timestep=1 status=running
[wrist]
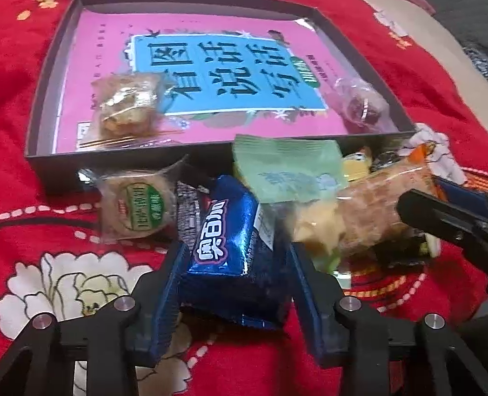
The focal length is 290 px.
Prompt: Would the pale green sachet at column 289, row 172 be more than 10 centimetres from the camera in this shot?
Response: Yes

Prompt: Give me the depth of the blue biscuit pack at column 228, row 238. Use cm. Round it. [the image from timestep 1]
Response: Roughly 12 centimetres

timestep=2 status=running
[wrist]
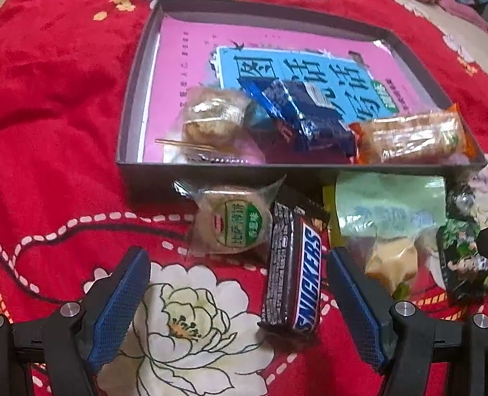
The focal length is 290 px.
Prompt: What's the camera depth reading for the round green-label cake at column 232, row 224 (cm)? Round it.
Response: Roughly 14 centimetres

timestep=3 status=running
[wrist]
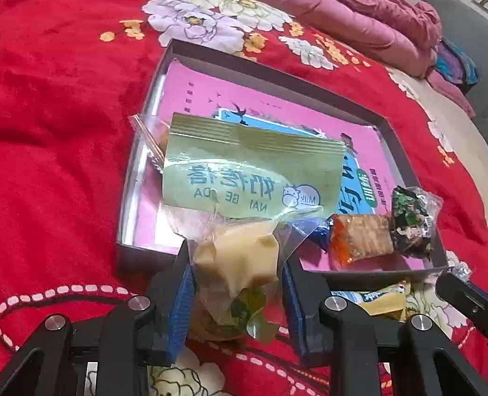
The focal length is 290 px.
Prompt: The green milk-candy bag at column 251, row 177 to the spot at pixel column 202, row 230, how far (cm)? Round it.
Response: Roughly 3 centimetres

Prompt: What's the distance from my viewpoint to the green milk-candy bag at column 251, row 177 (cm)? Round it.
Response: Roughly 11 centimetres

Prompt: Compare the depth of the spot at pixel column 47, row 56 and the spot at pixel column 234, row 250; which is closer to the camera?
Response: The spot at pixel column 234, row 250

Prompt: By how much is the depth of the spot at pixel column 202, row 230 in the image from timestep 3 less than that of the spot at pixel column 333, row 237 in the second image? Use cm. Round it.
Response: 6 centimetres

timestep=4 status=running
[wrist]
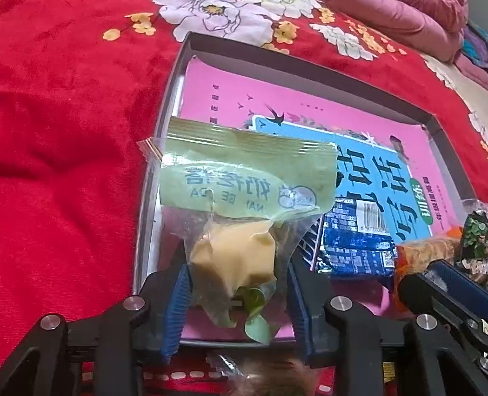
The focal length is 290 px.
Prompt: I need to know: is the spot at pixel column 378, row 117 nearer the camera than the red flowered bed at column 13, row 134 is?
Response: No

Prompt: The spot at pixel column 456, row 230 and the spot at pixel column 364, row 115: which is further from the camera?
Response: The spot at pixel column 364, row 115

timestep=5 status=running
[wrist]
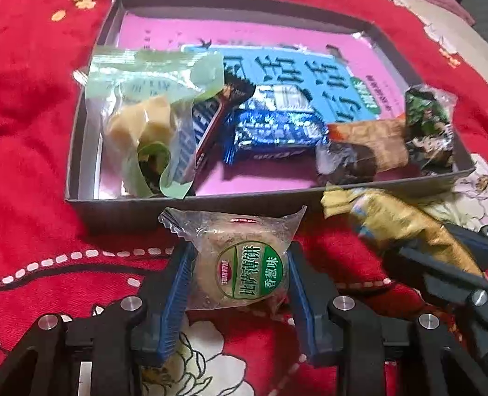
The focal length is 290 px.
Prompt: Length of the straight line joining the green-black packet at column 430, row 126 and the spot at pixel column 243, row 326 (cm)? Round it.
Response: Roughly 18 centimetres

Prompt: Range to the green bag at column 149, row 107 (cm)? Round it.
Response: Roughly 12 centimetres

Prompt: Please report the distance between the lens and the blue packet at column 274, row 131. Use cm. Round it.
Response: Roughly 17 centimetres

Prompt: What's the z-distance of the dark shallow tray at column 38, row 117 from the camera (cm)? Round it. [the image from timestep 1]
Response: Roughly 14 centimetres

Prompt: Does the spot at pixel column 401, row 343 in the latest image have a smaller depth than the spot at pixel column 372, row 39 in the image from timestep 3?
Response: Yes

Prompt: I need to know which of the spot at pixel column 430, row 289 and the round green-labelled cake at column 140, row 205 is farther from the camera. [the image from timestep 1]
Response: The spot at pixel column 430, row 289

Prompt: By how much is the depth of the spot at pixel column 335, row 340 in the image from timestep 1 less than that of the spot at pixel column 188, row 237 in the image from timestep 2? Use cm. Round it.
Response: 8 centimetres

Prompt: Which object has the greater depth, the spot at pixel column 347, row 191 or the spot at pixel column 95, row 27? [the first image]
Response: The spot at pixel column 95, row 27

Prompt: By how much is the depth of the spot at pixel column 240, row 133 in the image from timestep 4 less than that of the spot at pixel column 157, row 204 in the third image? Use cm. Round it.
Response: 6 centimetres

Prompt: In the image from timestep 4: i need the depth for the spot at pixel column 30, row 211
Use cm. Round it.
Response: Roughly 13 centimetres

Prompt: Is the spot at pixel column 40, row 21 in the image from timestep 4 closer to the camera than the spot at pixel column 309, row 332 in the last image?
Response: No

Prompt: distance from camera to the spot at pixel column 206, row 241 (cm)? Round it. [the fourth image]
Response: Roughly 10 centimetres

